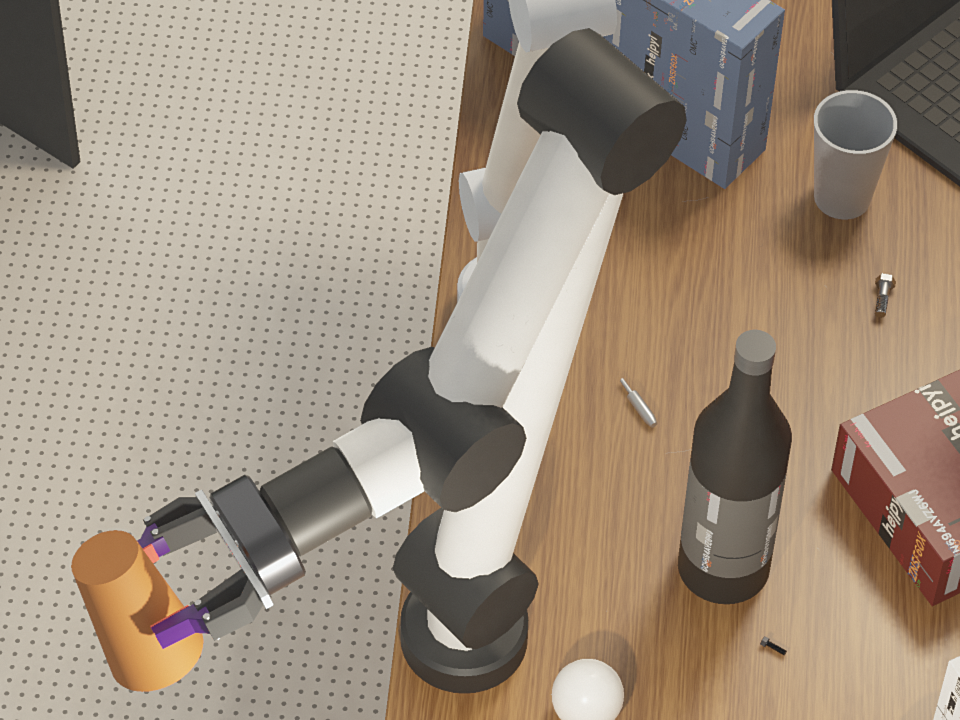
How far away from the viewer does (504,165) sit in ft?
8.119

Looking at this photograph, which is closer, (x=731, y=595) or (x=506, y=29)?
(x=731, y=595)

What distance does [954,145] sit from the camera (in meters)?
2.811

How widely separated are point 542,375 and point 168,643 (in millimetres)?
349

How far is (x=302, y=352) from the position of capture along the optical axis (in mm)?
3670

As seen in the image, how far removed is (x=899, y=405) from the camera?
2.569 metres

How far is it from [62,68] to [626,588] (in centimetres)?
140.4

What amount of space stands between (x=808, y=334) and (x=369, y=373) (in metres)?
1.044

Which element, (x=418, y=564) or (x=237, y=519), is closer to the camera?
(x=237, y=519)

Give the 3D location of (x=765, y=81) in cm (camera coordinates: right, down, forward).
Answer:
(25.0, -24.4, 272.5)

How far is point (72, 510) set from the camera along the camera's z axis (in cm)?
353.2

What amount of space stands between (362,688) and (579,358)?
0.836 m

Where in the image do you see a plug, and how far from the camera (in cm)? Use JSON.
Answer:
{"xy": [640, 405], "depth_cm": 263.6}

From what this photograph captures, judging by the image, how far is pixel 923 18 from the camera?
9.467 feet

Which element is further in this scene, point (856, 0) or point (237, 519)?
point (856, 0)

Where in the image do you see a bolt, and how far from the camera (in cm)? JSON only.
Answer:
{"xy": [883, 293], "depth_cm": 270.8}

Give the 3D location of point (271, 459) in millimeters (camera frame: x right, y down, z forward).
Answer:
(-240, 114, 3579)

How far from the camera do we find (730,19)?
2661 millimetres

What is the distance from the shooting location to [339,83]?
3921 millimetres
